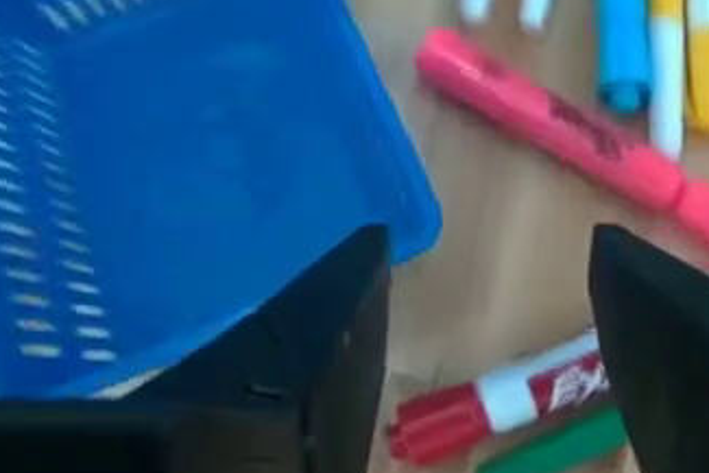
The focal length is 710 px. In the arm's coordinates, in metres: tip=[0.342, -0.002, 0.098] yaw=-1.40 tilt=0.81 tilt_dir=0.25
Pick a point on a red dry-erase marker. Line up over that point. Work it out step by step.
Red dry-erase marker: at (544, 384)
Spot straight below the gripper: (499, 361)
Offset right in the picture ≈ 0.012 m
Offset up in the picture ≈ -0.007 m
Picture right, in the arm's axes = (cos(yaw), sin(yaw)) = (cos(-1.40), sin(-1.40)) = (0.170, -0.985)
Picture up, in the arm's axes = (-sin(yaw), cos(yaw)) = (0.985, 0.170)
Move = offset right · picture right + offset up · picture up = 0.012 · (0.170, -0.985) + (-0.007) · (0.985, 0.170) = (-0.005, -0.013) m
Goal = tip + move = (0.342, -0.002) + (-0.005, -0.013) = (0.337, -0.015) m
Length of the move = √((-0.005)² + (-0.013)²) = 0.014 m
Lined up already (within 0.02 m)? 0.014 < 0.02, so yes
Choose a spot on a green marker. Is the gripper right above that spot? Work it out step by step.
Green marker: at (587, 439)
Spot straight below the gripper: (499, 361)
Offset right in the picture ≈ 0.023 m
Offset up in the picture ≈ -0.020 m
Picture right, in the arm's axes = (cos(yaw), sin(yaw)) = (cos(-1.40), sin(-1.40)) = (0.170, -0.985)
Picture up, in the arm's axes = (-sin(yaw), cos(yaw)) = (0.985, 0.170)
Move = offset right · picture right + offset up · picture up = 0.023 · (0.170, -0.985) + (-0.020) · (0.985, 0.170) = (-0.016, -0.026) m
Goal = tip + move = (0.342, -0.002) + (-0.016, -0.026) = (0.326, -0.028) m
Length of the move = √((-0.016)² + (-0.026)²) = 0.031 m
Lined up (within 0.02 m)? 0.031 ≥ 0.02, so no
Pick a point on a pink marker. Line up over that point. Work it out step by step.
Pink marker: at (579, 138)
Spot straight below the gripper: (499, 361)
Offset right in the picture ≈ 0.028 m
Offset up in the picture ≈ 0.066 m
Picture right, in the arm's axes = (cos(yaw), sin(yaw)) = (cos(-1.40), sin(-1.40)) = (0.170, -0.985)
Picture up, in the arm's axes = (-sin(yaw), cos(yaw)) = (0.985, 0.170)
Move = offset right · picture right + offset up · picture up = 0.028 · (0.170, -0.985) + 0.066 · (0.985, 0.170) = (0.070, -0.016) m
Goal = tip + move = (0.342, -0.002) + (0.070, -0.016) = (0.412, -0.018) m
Length of the move = √(0.070² + (-0.016)²) = 0.072 m
Lined up already (within 0.02 m)? 0.072 ≥ 0.02, so no
